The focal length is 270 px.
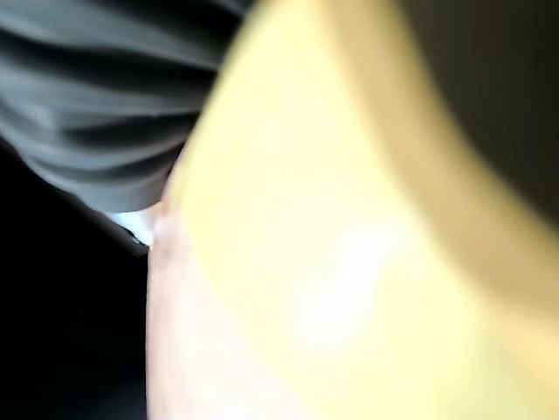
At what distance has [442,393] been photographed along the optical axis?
0.064 m

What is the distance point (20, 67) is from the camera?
0.046 m

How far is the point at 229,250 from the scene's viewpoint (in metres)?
0.077

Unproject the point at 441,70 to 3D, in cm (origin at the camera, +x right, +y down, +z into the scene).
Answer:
(4.1, -3.6, 6.5)

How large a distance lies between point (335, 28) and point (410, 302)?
6.6 cm

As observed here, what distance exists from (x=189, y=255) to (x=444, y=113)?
0.074 m

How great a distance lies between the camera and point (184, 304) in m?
0.076

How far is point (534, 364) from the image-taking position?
0.167 ft

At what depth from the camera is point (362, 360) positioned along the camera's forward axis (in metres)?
0.069

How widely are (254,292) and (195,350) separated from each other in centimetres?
2.4

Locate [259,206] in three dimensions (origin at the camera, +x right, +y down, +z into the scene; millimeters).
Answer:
(-2, -5, 74)

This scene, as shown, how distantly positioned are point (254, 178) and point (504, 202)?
5.9cm

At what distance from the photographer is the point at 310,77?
64 mm

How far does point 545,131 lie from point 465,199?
22mm

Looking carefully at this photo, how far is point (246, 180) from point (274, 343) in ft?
0.145

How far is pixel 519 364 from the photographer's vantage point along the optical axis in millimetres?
52

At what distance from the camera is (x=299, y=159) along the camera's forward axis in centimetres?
7.2

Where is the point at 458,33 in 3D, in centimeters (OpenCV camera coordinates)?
(4.4, -4.3, 6.3)
